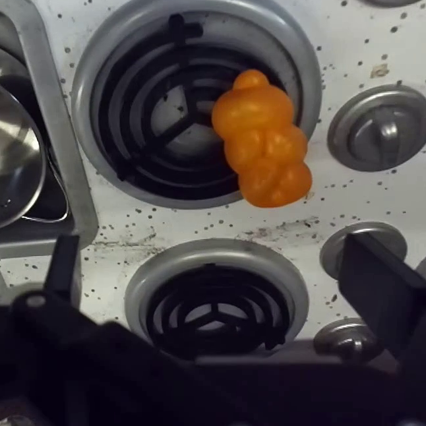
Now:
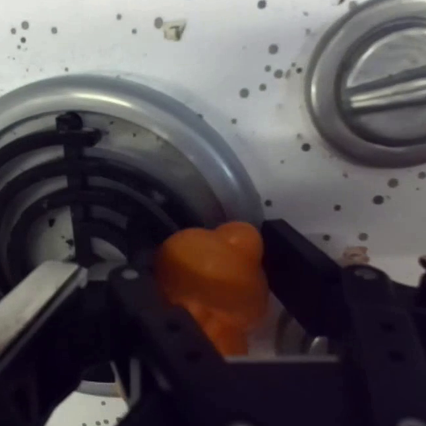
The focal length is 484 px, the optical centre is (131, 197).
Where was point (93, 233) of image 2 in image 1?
[197, 98]
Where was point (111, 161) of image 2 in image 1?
[207, 44]
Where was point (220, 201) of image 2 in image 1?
[290, 54]
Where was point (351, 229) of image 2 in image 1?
[376, 53]
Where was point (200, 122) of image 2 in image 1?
[268, 0]
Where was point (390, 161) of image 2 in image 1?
[402, 1]
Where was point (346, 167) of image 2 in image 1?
[372, 11]
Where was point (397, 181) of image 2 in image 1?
[406, 14]
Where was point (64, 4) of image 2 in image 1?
out of view
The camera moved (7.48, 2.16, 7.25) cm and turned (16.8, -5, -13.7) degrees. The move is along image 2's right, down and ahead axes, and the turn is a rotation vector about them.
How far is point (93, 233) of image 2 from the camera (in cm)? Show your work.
Same point in image 1: (197, 98)
Lens distortion: small
Corrected for the turn = (197, 98) rotated by (-16.8, 5, 13.7) degrees = (244, 263)
Disparity in x = 244 - 93 = 151 px
Pixels from centre = 244 - 131 = 113 px
Depth = (focal length * move right - pixels from centre * move ahead) / disparity = (484 * 7.48 - 113 * 7.25) / 151 = (3620.32 - 819.25) / 151 = 2801.07 / 151 = 18.6 cm
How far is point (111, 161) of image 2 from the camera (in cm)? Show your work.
Same point in image 1: (207, 44)
Lens distortion: small
Corrected for the turn = (207, 44) rotated by (-16.8, 5, 13.7) degrees = (264, 215)
Disparity in x = 264 - 111 = 153 px
Pixels from centre = 264 - 131 = 133 px
Depth = (focal length * move right - pixels from centre * move ahead) / disparity = (484 * 7.48 - 133 * 7.25) / 153 = (3620.32 - 964.25) / 153 = 2656.07 / 153 = 17.4 cm
